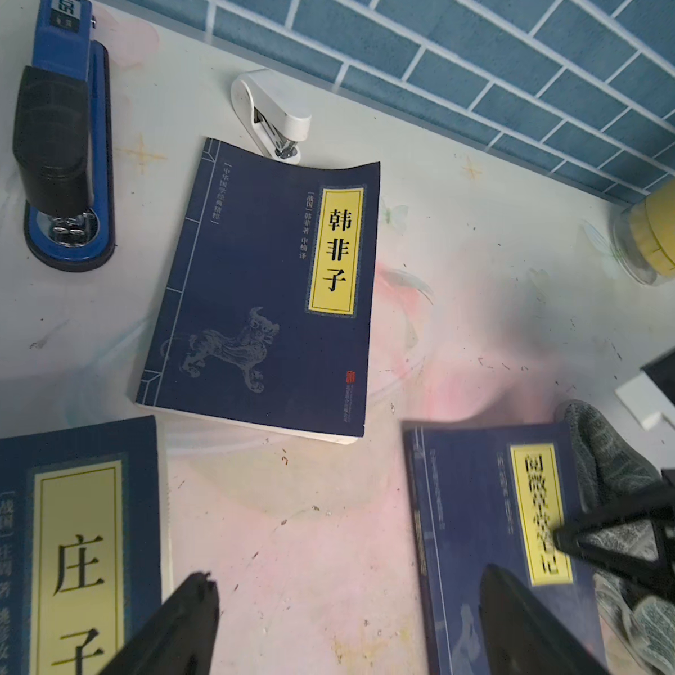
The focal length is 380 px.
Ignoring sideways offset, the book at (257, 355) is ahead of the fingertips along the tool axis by fifteen centimetres.
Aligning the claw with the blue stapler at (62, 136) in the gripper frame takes thirteen centimetres to the left and ten centimetres up.
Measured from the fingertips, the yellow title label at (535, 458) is twenty-three centimetres away.
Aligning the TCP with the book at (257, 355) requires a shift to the left.
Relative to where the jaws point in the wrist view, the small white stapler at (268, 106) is twelve centimetres up.
